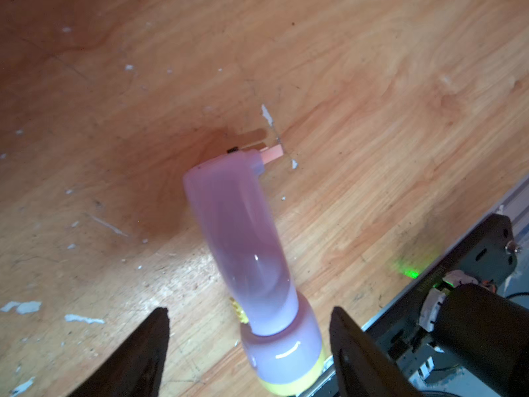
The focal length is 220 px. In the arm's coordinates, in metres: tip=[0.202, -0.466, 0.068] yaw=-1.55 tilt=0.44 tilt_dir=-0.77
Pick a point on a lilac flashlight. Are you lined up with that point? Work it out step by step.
Lilac flashlight: at (242, 241)
Where the gripper would land: (239, 298)
Offset right in the image ≈ 0.002 m
Offset up in the image ≈ 0.028 m
Image right, in the arm's axes = (cos(yaw), sin(yaw)) = (cos(-1.55), sin(-1.55)) = (0.021, -1.000)
Image up, in the arm's axes = (-sin(yaw), cos(yaw)) = (1.000, 0.021)
Move = offset right * image right + offset up * image up = 0.002 * (0.021, -1.000) + 0.028 * (1.000, 0.021) = (0.028, -0.001) m
New position = tip + move = (0.202, -0.466) + (0.028, -0.001) = (0.230, -0.467) m
Distance to move = sqrt(0.028^2 + (-0.001)^2) = 0.028 m
Lined up (within 0.02 m)? 0.028 >= 0.02, so no
